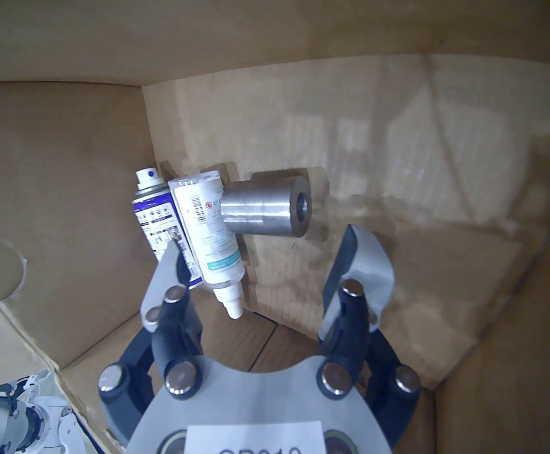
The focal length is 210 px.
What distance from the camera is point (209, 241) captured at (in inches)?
6.41

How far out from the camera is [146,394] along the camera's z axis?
0.071m

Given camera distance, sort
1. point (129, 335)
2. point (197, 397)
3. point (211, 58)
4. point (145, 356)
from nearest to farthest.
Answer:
point (197, 397)
point (145, 356)
point (211, 58)
point (129, 335)

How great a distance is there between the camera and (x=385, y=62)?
0.310 feet

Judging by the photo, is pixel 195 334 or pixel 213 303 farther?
pixel 213 303

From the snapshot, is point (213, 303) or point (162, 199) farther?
point (213, 303)

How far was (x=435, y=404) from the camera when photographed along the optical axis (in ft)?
0.500

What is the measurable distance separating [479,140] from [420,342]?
0.459ft

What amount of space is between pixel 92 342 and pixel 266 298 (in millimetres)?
168

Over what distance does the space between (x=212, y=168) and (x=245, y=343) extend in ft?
0.551

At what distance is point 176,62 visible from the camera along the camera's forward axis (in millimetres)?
114

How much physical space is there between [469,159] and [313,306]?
15.2 centimetres

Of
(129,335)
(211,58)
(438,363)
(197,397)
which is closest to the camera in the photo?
(197,397)

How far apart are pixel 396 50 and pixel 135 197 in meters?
0.218

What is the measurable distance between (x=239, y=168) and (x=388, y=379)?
15.0 centimetres

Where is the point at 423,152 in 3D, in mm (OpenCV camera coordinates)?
(80, -38, 103)

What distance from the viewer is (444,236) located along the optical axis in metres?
0.112

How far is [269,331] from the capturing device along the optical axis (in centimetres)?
21.6

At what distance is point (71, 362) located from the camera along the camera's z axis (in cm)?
17.3

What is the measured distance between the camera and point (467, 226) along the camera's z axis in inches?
4.11

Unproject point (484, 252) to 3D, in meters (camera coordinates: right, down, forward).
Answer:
(0.116, 0.014, 0.105)

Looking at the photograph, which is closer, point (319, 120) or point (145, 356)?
point (145, 356)

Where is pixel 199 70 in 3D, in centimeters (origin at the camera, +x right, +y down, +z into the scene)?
(-4.6, -10.2, 13.1)
